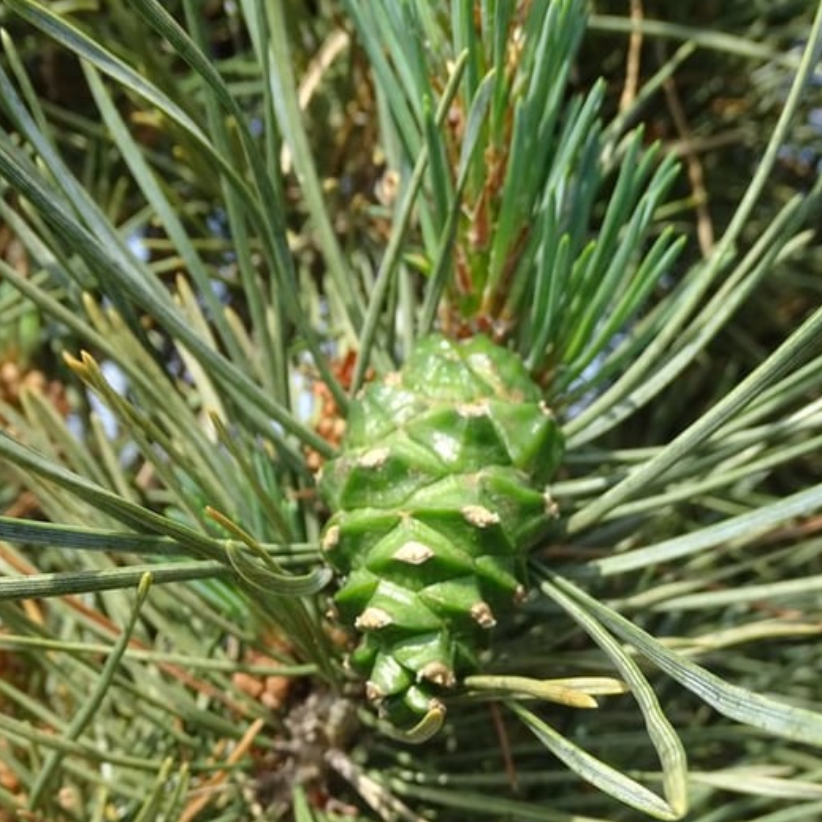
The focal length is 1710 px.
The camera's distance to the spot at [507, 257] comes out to 18.2 centimeters.
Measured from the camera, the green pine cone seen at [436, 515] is 15.9 centimeters away.
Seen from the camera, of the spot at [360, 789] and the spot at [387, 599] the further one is the spot at [360, 789].
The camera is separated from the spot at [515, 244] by 18.2 centimeters.
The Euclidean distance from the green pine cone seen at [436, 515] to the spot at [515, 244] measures 3.8 centimeters.
